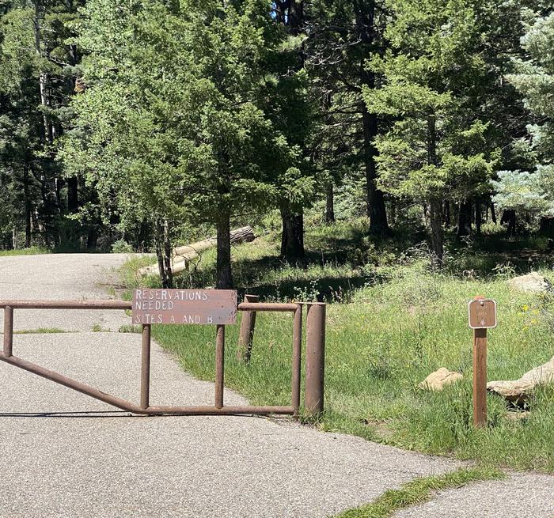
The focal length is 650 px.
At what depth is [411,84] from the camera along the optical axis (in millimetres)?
18547

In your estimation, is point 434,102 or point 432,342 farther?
point 434,102

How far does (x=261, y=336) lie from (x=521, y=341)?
13.0ft

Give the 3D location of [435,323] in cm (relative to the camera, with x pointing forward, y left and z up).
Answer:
(1085, -263, -108)

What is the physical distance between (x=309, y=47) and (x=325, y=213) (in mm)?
17167

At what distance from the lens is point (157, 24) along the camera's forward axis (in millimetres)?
16547

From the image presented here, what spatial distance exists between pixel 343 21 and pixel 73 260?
1464cm

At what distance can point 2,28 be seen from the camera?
40375 mm

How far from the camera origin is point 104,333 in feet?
38.9

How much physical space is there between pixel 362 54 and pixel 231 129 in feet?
33.2

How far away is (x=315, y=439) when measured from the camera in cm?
570

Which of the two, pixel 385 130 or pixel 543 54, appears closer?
pixel 543 54

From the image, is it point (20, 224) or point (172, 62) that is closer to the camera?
point (172, 62)

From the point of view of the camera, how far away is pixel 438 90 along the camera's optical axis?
752 inches

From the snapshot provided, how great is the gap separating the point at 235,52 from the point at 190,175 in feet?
10.9

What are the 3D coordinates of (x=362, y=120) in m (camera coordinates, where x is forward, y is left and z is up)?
(25.77, -3.35, 5.45)

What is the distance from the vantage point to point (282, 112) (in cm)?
1706

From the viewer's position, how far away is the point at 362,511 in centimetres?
409

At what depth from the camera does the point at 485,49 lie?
20.3 m

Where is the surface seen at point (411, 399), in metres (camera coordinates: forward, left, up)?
(6.64, -1.37, -1.43)

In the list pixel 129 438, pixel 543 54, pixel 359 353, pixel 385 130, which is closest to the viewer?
pixel 129 438

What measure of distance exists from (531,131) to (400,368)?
9.07m

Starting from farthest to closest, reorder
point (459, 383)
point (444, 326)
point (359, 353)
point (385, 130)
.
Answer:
point (385, 130) > point (444, 326) > point (359, 353) > point (459, 383)
